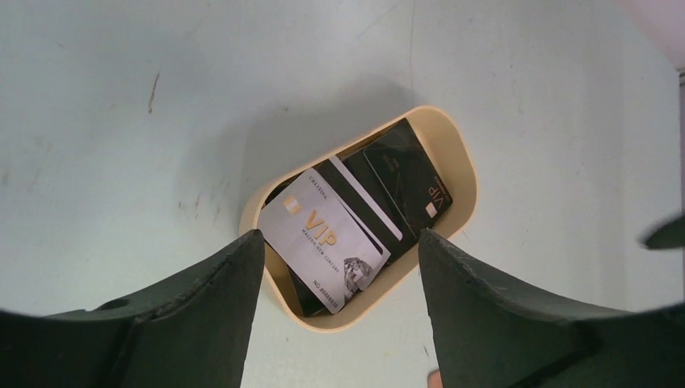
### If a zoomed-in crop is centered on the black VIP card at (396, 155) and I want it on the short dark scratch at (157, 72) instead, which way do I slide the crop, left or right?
left

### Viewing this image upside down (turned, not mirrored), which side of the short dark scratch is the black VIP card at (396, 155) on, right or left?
left

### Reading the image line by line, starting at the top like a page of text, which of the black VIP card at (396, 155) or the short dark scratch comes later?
the black VIP card

